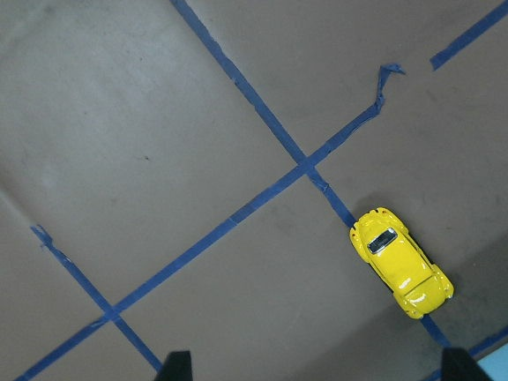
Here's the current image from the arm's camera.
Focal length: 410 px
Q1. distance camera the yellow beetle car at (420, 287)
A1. 32.7 centimeters

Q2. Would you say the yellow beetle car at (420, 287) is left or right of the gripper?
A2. Right

